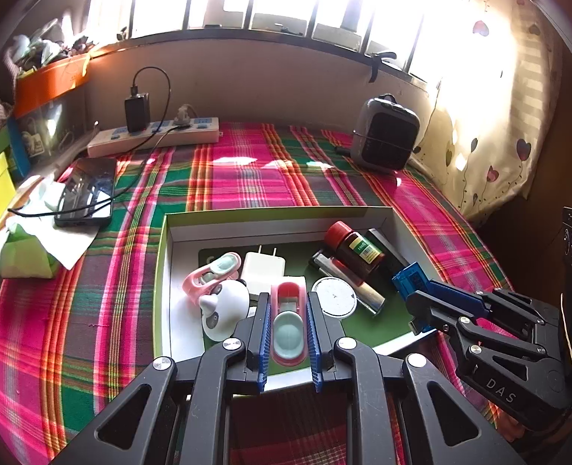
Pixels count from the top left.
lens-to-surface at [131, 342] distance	5.0 inches.
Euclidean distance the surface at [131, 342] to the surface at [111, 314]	1.3 inches.
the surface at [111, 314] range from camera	5.3 inches.
